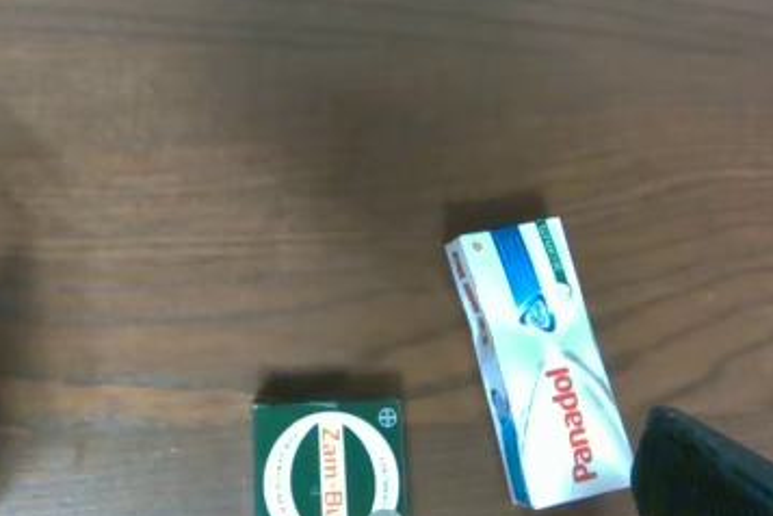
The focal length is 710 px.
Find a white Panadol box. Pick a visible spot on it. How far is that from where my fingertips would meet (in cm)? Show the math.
Where the fingertips would meet: pixel (284, 461), depth ≈ 9.5 cm
White Panadol box: pixel (540, 365), depth ≈ 30.2 cm
Forward = object depth - fingertip depth = 30.2 - 9.5 = 20.7 cm
Right of the fingertips ≈ 11.0 cm
Down from the fingertips ≈ 3.5 cm
Distance = √(forward² + right² + down²) = √(20.7² + 11.0² + 3.5²) = 23.7 cm
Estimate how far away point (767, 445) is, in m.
0.33
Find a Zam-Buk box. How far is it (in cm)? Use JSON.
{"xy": [332, 482], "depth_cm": 28.6}
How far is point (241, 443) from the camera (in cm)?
31.2
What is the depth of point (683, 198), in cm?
36.5
